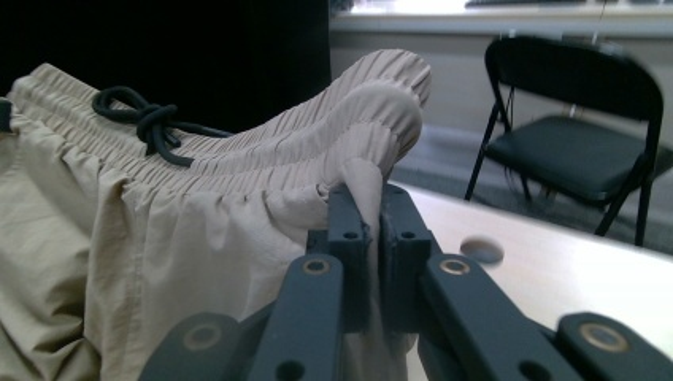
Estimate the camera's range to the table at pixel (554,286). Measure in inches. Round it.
14 in
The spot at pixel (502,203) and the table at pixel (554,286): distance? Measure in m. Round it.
1.22 m
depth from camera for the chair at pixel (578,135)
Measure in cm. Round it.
111 cm
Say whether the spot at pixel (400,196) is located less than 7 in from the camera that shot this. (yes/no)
yes
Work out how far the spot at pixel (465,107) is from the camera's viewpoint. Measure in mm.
1706 mm
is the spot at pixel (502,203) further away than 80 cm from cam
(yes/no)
yes
